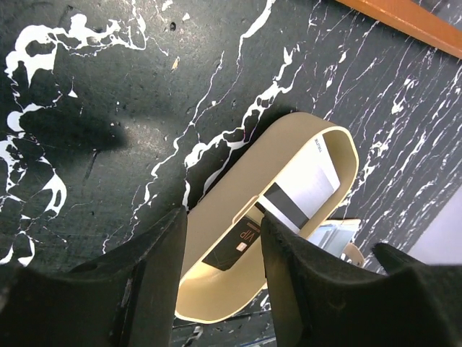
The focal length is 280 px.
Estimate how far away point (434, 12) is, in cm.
26.5
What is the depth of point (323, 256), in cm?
8.2
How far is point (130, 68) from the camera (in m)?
0.147
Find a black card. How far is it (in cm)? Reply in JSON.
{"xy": [242, 235], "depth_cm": 26.1}
